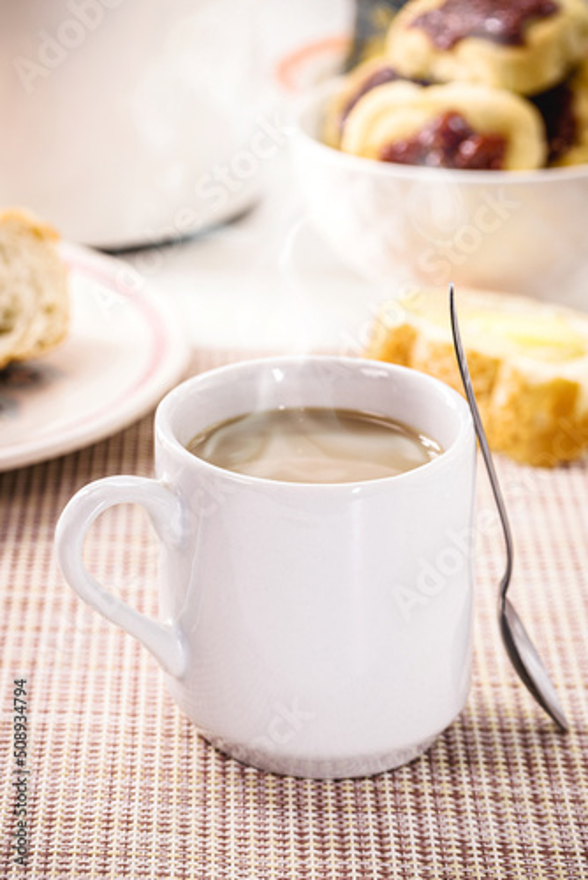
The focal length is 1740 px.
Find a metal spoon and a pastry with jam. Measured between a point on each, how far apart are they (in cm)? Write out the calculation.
Metal spoon: pixel (506, 609), depth ~ 46.2 cm
Pastry with jam: pixel (446, 127), depth ~ 68.7 cm
Difference across the image ~ 16.8 cm
Depth difference = 68.7 - 46.2 = 22.5 cm
Total distance = sqrt(difference across the image**2 + depth difference**2) = sqrt(16.8**2 + 22.5**2) = 28.1 cm
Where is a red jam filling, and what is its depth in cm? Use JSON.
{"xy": [449, 146], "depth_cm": 68.9}
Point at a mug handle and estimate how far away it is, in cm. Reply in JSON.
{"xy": [90, 586], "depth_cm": 41.6}
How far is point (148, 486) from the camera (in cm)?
41.2
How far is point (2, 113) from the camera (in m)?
0.733
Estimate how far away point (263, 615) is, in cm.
40.7
